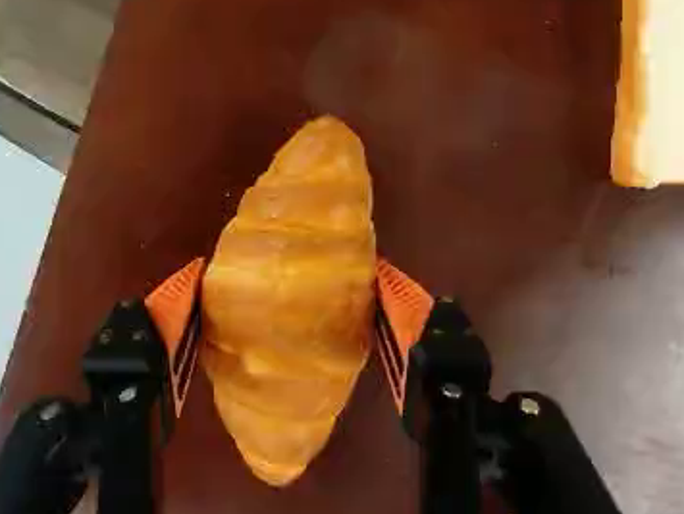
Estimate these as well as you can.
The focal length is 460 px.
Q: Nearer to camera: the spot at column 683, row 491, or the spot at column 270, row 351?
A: spot at column 270, row 351
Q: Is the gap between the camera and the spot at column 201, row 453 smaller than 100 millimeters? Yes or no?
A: No
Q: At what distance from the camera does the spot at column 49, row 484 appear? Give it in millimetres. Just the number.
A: 108
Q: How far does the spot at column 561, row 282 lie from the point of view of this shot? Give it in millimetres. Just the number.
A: 212
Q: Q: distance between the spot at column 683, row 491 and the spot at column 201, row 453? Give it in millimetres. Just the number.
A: 219
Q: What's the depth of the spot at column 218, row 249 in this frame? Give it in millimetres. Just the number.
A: 158
